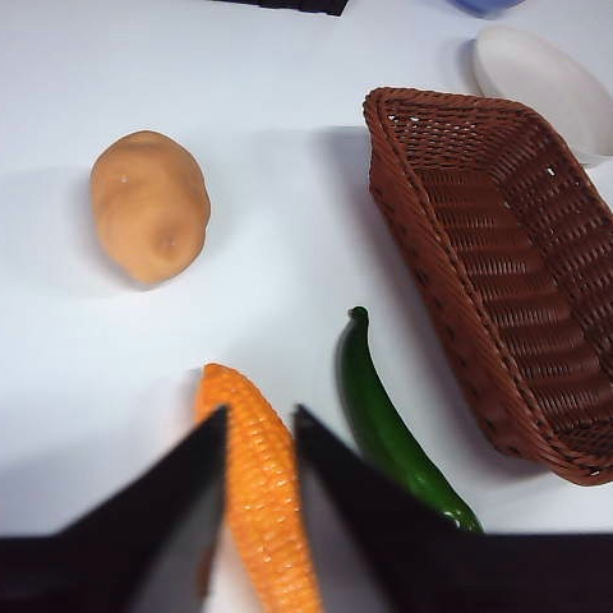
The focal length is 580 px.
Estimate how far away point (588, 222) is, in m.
0.425
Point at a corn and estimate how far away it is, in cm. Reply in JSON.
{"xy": [259, 498], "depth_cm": 24.6}
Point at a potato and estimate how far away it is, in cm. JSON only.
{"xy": [150, 206], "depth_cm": 29.9}
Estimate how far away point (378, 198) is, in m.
0.445
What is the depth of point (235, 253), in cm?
38.4
